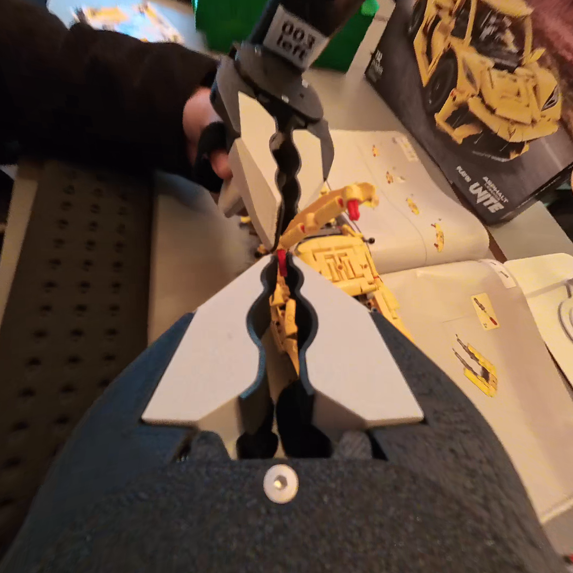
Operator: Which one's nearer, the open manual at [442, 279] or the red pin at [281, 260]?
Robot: red pin
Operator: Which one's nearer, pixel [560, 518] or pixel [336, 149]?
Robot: pixel [560, 518]
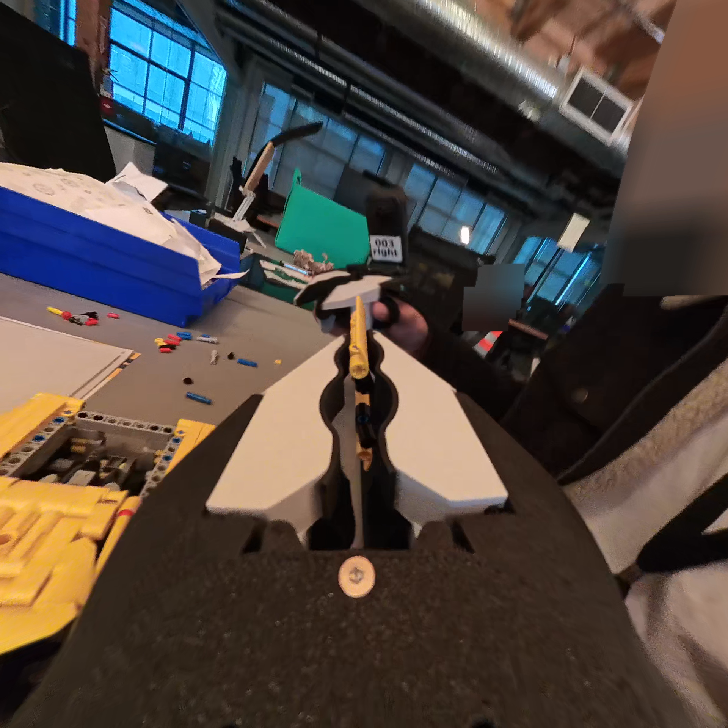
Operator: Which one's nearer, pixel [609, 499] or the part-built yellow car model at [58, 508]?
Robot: part-built yellow car model at [58, 508]
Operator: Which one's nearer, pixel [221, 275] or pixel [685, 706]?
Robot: pixel [685, 706]
